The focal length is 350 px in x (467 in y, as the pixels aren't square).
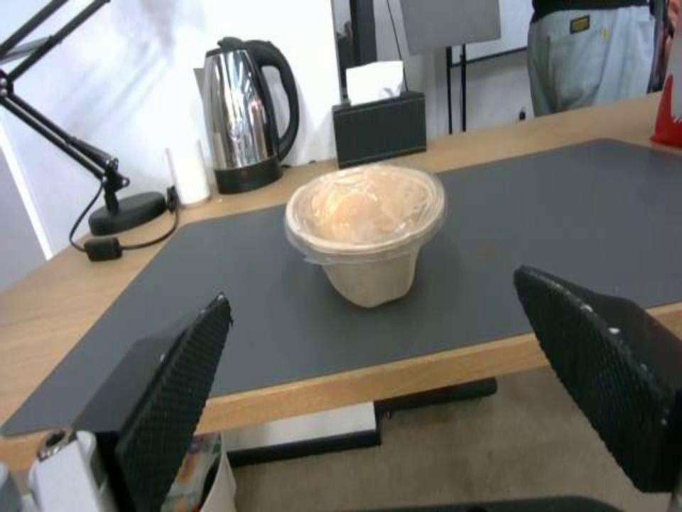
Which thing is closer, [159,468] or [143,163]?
[159,468]

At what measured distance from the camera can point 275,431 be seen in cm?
129.8

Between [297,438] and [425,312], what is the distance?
114.9 centimetres

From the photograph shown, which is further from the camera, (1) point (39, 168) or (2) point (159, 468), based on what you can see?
(1) point (39, 168)

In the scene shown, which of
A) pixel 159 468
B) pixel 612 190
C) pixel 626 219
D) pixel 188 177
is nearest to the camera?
pixel 159 468

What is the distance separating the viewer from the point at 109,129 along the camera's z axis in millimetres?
849

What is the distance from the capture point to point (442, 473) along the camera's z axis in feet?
3.807

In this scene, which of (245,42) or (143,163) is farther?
(143,163)

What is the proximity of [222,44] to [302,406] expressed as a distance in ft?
2.110

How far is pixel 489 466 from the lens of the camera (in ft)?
3.792

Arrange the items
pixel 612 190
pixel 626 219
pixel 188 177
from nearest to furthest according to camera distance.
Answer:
1. pixel 626 219
2. pixel 612 190
3. pixel 188 177

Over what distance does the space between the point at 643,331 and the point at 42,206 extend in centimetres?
119.1

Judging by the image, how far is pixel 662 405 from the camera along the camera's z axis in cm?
6.7

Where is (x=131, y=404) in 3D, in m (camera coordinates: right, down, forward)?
(-0.045, 0.023, 0.074)

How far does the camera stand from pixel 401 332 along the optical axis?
0.885ft

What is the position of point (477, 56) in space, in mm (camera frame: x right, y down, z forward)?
(1027, -1148, 2581)

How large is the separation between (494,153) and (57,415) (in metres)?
0.684

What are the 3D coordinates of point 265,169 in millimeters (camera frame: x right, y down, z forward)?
(-163, -147, 750)

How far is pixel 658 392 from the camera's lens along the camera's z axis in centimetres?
6.8

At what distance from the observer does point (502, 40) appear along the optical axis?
2.511m

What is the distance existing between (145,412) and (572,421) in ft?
5.010

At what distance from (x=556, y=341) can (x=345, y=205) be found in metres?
0.305

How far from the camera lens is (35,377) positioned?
310 mm
